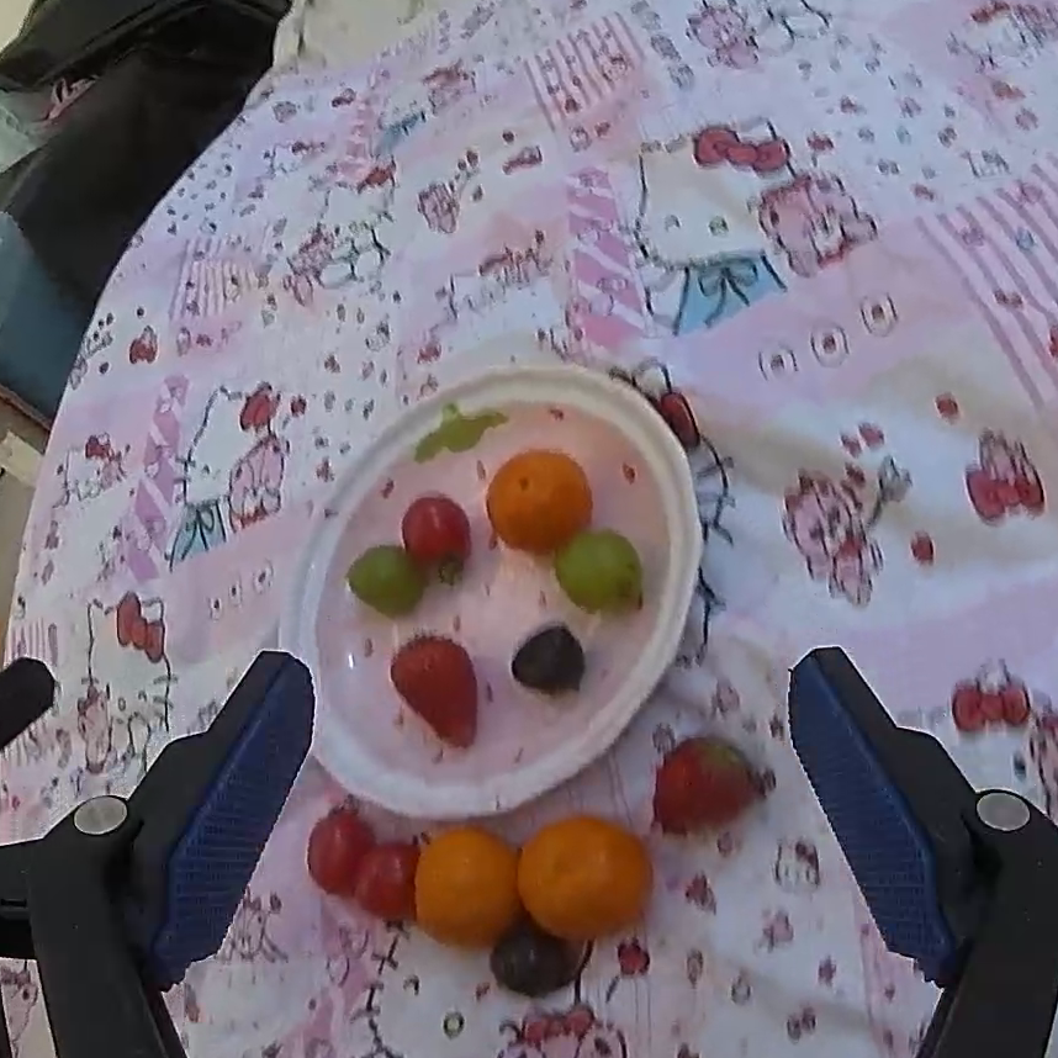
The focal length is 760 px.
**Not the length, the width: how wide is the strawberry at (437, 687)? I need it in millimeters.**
I'd estimate 41 millimeters.

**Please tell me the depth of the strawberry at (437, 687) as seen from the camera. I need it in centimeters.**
Roughly 27.8 centimeters from the viewpoint.

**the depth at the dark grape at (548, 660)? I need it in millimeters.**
The depth is 271 millimeters.

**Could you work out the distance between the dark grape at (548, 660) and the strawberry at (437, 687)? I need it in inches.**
I'd say 1.8 inches.

